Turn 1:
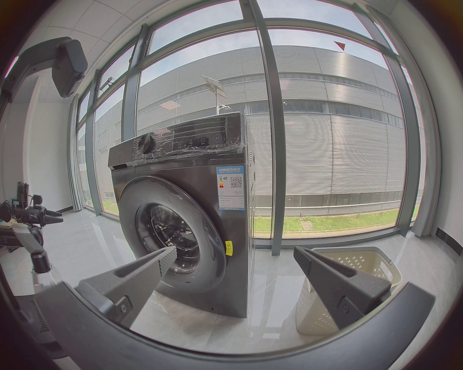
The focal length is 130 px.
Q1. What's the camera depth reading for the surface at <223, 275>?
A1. About 365 mm

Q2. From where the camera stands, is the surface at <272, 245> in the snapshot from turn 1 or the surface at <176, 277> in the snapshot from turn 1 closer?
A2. The surface at <176, 277> in the snapshot from turn 1

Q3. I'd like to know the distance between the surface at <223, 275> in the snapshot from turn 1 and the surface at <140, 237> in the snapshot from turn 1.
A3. About 376 mm

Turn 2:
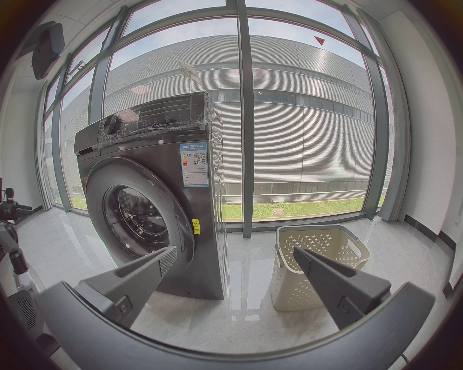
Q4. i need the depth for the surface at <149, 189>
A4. About 313 mm

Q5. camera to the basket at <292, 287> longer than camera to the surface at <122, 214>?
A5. No

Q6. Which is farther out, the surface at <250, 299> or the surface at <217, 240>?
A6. The surface at <250, 299>

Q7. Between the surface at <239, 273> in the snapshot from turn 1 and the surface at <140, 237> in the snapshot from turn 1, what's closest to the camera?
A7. The surface at <239, 273> in the snapshot from turn 1

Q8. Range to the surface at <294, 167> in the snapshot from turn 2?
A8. About 916 mm

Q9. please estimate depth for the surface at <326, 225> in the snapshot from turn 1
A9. About 857 mm

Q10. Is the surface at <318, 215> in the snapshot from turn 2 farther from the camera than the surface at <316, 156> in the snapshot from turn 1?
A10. Yes

